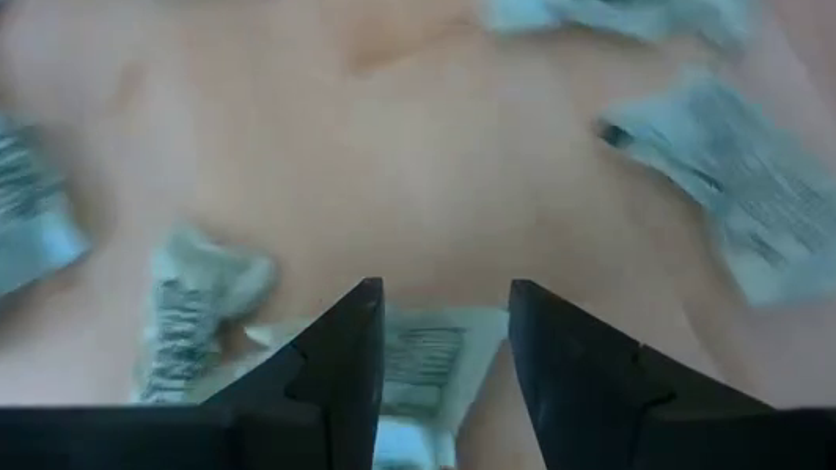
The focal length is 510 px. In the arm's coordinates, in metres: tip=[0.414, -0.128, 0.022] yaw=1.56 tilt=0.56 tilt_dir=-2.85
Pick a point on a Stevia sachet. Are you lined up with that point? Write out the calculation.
Stevia sachet: at (421, 365)
Spot straight below the gripper: (452, 301)
Gap right in the image ≈ -0.007 m
Gap up in the image ≈ -0.013 m
Image right, in the arm's axes = (cos(yaw), sin(yaw)) = (cos(1.56), sin(1.56)) = (0.011, 1.000)
Image up, in the arm's axes = (-sin(yaw), cos(yaw)) = (-1.000, 0.011)
Move = gap right · image right + gap up · image up = -0.007 · (0.011, 1.000) + (-0.013) · (-1.000, 0.011) = (0.013, -0.007) m
Goal = tip + move = (0.414, -0.128) + (0.013, -0.007) = (0.427, -0.135) m
Length of the move = √(0.013² + (-0.007)²) = 0.015 m
Lined up (within 0.02 m)? 0.015 < 0.02, so yes
